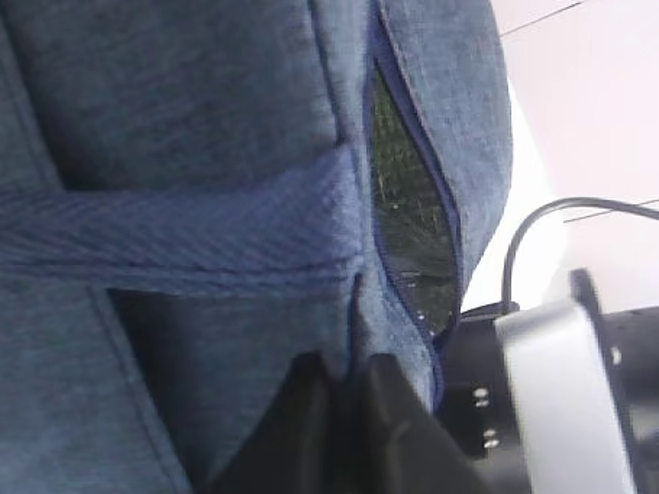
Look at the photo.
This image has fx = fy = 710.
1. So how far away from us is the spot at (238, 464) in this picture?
8.5 cm
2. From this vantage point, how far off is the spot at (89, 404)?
12.7 cm
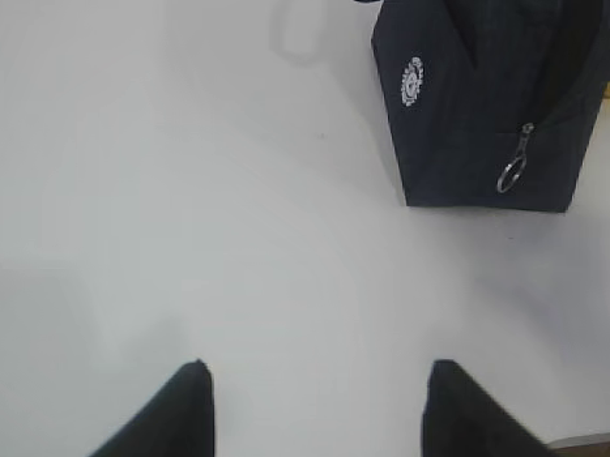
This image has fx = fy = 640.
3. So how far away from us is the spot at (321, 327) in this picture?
40.8 cm
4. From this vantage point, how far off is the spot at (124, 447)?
8.6 cm
